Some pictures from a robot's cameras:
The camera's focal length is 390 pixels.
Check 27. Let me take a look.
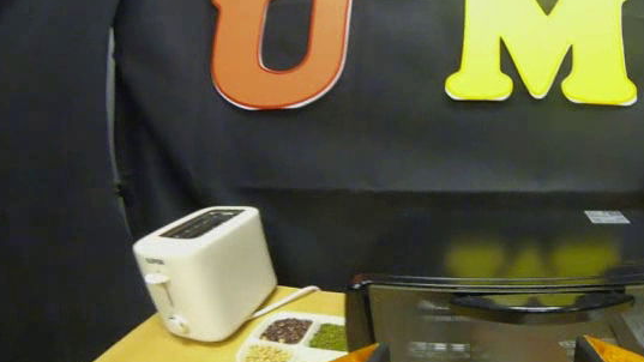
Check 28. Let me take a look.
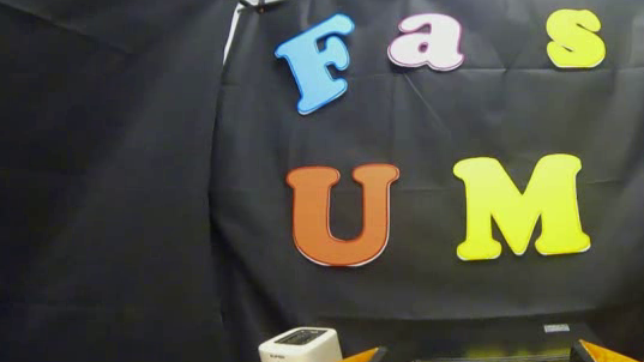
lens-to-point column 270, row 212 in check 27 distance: 685 mm
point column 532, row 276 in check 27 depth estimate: 238 mm
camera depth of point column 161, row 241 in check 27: 471 mm
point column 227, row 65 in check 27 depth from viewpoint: 675 mm
